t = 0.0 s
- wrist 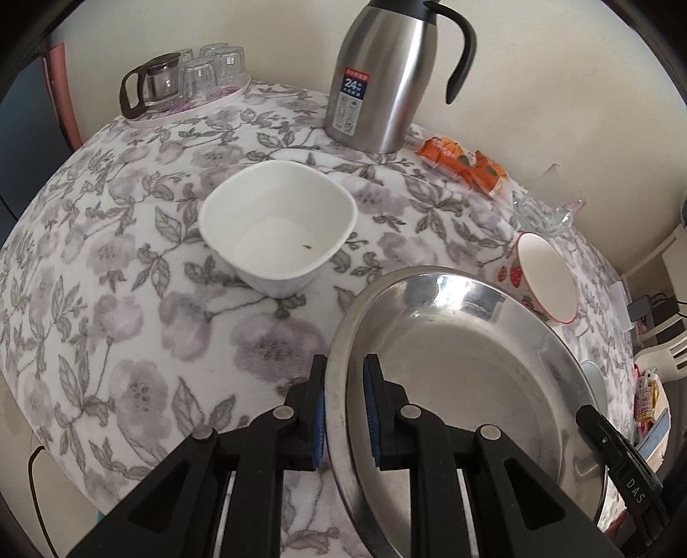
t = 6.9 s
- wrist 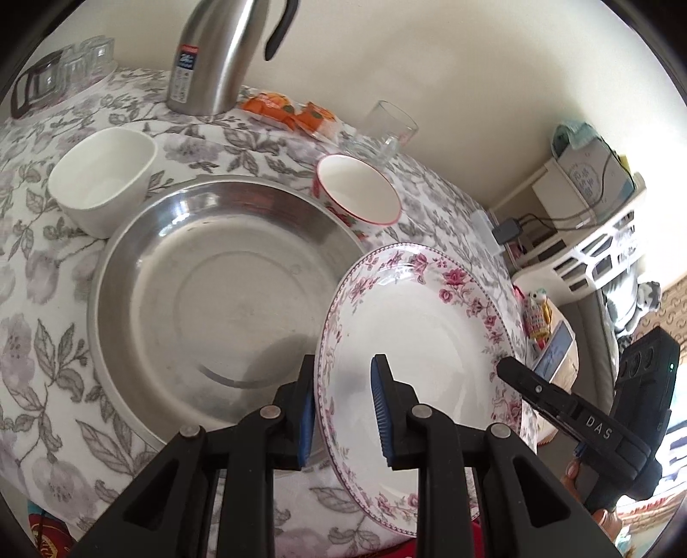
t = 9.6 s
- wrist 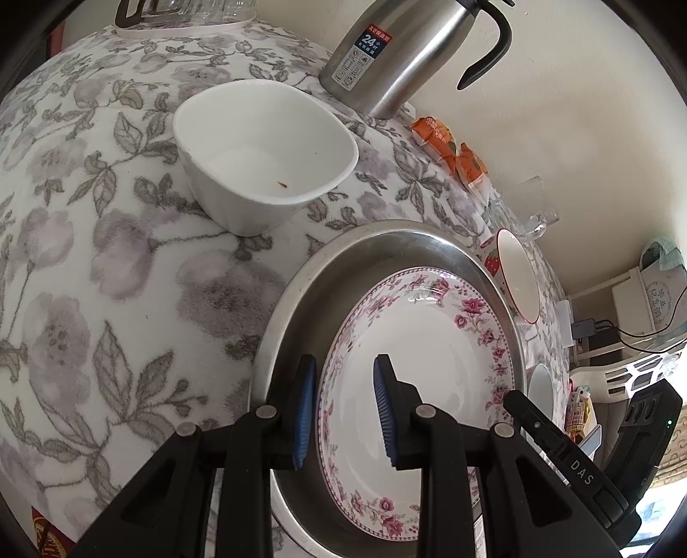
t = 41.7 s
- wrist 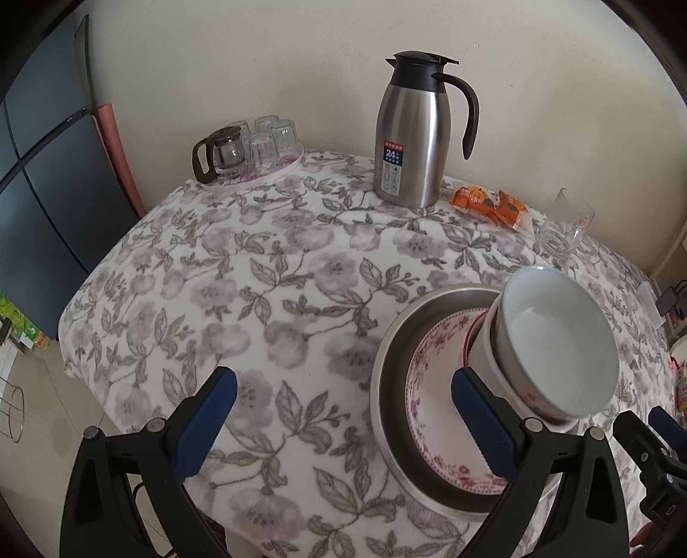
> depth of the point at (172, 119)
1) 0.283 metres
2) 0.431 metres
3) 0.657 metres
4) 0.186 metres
3
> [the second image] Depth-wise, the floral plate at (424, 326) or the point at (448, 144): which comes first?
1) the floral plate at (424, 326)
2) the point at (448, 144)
1
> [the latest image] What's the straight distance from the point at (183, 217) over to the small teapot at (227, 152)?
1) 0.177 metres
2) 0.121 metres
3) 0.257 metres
1
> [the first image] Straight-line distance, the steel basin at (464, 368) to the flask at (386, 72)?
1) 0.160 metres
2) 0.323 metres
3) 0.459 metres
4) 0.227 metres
2
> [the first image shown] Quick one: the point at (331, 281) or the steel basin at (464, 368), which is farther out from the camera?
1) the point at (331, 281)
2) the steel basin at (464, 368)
1
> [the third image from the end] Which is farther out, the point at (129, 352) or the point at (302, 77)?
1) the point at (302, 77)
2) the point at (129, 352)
1
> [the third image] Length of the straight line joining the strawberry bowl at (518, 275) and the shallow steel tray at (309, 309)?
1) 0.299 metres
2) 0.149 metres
1
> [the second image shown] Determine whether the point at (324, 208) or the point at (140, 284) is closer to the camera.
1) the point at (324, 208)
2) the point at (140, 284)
2
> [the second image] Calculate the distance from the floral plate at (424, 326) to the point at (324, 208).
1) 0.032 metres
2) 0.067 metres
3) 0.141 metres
3
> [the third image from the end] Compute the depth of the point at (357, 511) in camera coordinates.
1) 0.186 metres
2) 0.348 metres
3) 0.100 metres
1
